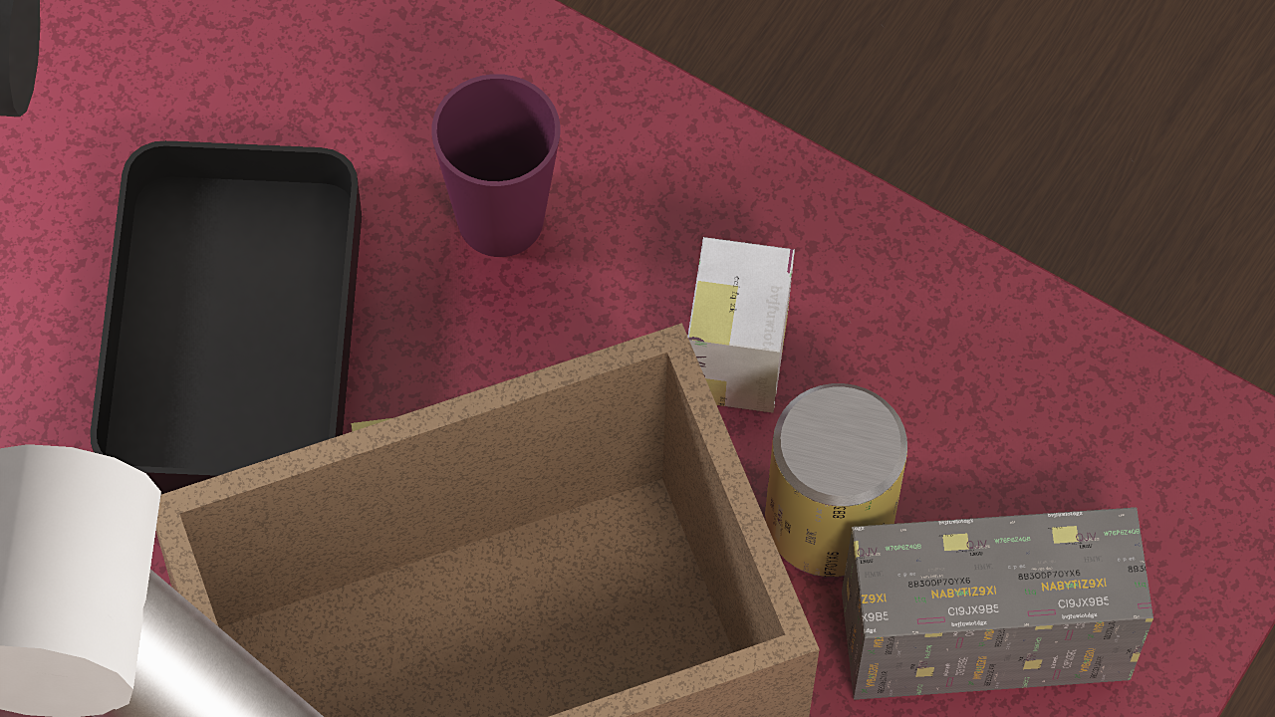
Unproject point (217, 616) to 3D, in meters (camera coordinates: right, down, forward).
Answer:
(-0.236, 0.145, 2.013)

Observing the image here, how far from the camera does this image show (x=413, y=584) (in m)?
2.040

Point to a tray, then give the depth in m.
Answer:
(226, 308), 2.115 m

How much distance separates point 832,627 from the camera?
203.4cm

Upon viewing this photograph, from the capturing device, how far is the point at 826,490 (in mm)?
1951

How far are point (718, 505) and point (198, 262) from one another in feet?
1.293

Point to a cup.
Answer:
(497,148)

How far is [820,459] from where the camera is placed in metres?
1.959

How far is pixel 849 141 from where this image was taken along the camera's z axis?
3061mm

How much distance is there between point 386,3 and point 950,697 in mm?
562

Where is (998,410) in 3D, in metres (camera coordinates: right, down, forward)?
(0.211, 0.031, 2.094)

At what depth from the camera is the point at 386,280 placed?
212.8cm

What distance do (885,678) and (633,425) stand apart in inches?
7.80

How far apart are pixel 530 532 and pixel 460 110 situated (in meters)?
0.248

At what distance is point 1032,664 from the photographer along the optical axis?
198.6 cm

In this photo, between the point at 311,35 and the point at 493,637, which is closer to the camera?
the point at 493,637

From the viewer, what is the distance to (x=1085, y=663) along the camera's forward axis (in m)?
1.991

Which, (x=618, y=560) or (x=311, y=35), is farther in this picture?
(x=311, y=35)
